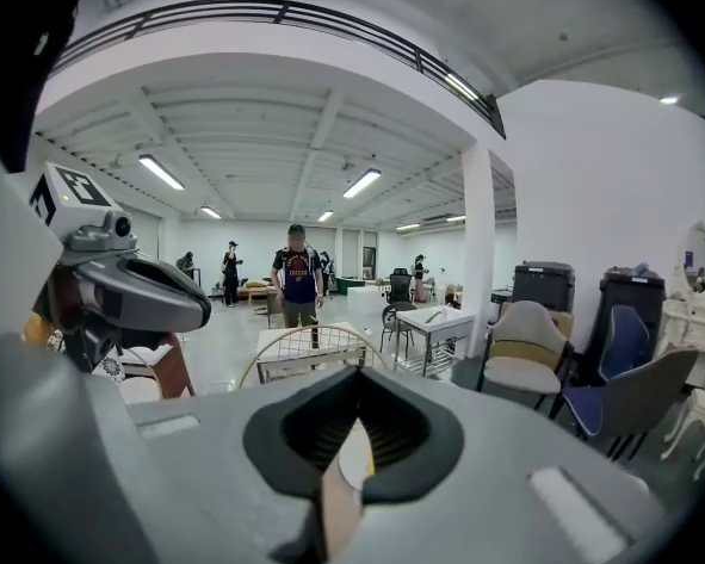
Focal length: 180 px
<question>From where the camera is, is the spot at (x=359, y=268) the more distant one compared to the spot at (x=247, y=143)?</question>
<answer>Yes</answer>
<question>Which of the spot at (x=506, y=330) and the spot at (x=264, y=184) is at the front, depth-wise? Use a full sentence.</question>
<answer>Weighing the spot at (x=506, y=330) against the spot at (x=264, y=184) for camera distance, the nearer is the spot at (x=506, y=330).</answer>
<question>Check whether the distance from the camera to the spot at (x=268, y=183) exceeds 600 centimetres.</question>
<answer>No</answer>
<question>Of the spot at (x=477, y=255) and the spot at (x=327, y=175), which is a longer way from the camera? Use a full sentence.</question>
<answer>Depth comparison of the spot at (x=477, y=255) and the spot at (x=327, y=175): the farther is the spot at (x=327, y=175).</answer>
